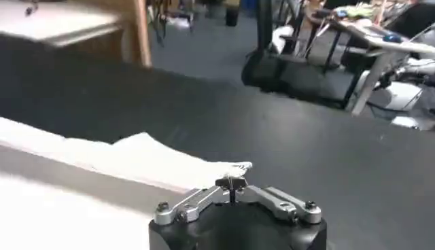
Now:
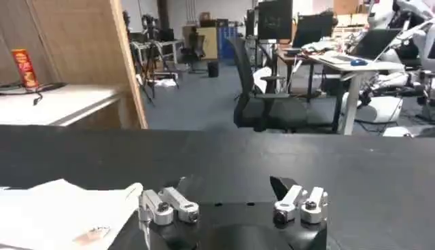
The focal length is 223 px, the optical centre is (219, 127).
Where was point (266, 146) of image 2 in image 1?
[268, 109]
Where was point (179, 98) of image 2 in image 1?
[190, 42]
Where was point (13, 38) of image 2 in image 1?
out of view
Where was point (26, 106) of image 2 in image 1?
[18, 16]
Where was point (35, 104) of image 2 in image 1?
[27, 15]
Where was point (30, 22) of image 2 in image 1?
out of view
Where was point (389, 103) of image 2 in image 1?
[408, 91]
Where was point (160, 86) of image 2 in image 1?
[173, 25]
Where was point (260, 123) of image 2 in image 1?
[268, 85]
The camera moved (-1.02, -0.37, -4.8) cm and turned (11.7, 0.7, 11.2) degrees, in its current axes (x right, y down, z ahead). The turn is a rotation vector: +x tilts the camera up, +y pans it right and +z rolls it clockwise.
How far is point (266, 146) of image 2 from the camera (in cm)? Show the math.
Same point in image 1: (268, 109)
Lens distortion: small
Corrected for the turn = (268, 109) rotated by (-11.7, -0.7, -11.2) degrees = (265, 145)
Shift in x = 265 - 266 = -1 px, too small to triangulate
Depth ≈ 51.6 cm
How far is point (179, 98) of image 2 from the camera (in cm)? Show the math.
Same point in image 1: (190, 42)
Lens distortion: small
Corrected for the turn = (190, 42) rotated by (-11.7, -0.7, -11.2) degrees = (178, 98)
Shift in x = 178 - 179 = -1 px, too small to triangulate
Depth ≈ 381.4 cm
